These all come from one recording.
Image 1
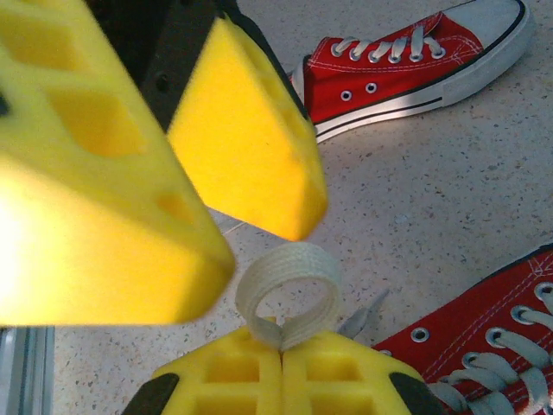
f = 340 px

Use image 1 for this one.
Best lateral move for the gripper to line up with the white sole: right.
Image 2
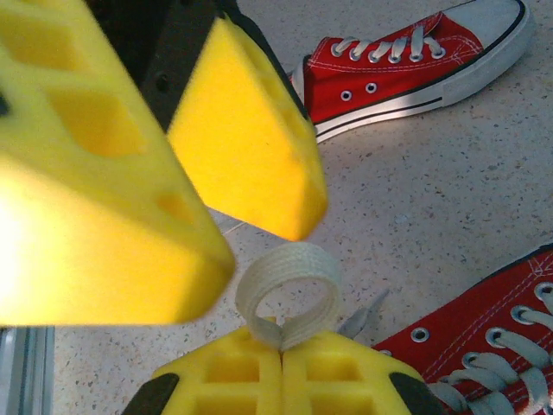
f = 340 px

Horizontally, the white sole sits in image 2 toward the right.
